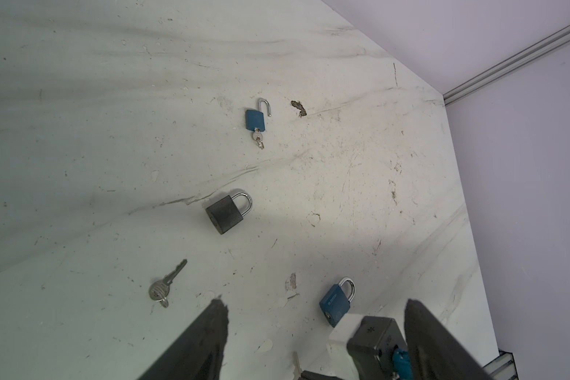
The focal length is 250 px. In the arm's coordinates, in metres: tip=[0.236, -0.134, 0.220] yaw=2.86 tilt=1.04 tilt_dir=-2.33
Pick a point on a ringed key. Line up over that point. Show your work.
Ringed key: at (160, 290)
Spot straight below the gripper: (186, 300)
Gap right in the image: about -0.024 m
Gap up in the image: about 0.009 m
Image right, in the arm's axes = (cos(yaw), sin(yaw)) = (cos(2.86), sin(2.86)) = (-0.961, 0.278)
Image up, in the arm's axes = (-sin(yaw), cos(yaw)) = (-0.278, -0.961)
Move = gap right * image right + gap up * image up = -0.024 * (-0.961, 0.278) + 0.009 * (-0.278, -0.961) = (0.021, -0.015) m
New position = tip + move = (0.236, -0.134) + (0.021, -0.015) = (0.257, -0.149) m
Length of the move = sqrt(0.021^2 + (-0.015)^2) = 0.026 m
Lined up before moving (within 0.02 m)? 0.026 >= 0.02, so no
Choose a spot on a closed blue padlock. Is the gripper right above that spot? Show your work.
Closed blue padlock: at (335, 303)
Spot straight below the gripper: (186, 300)
Gap right in the image: about 0.180 m
Gap up in the image: about -0.007 m
Image right, in the arm's axes = (cos(yaw), sin(yaw)) = (cos(2.86), sin(2.86)) = (-0.961, 0.278)
Image up, in the arm's axes = (-sin(yaw), cos(yaw)) = (-0.278, -0.961)
Move = gap right * image right + gap up * image up = 0.180 * (-0.961, 0.278) + (-0.007) * (-0.278, -0.961) = (-0.171, 0.057) m
New position = tip + move = (0.236, -0.134) + (-0.171, 0.057) = (0.065, -0.077) m
Length of the move = sqrt((-0.171)^2 + 0.057^2) = 0.180 m
Lined up (within 0.02 m)? 0.180 >= 0.02, so no
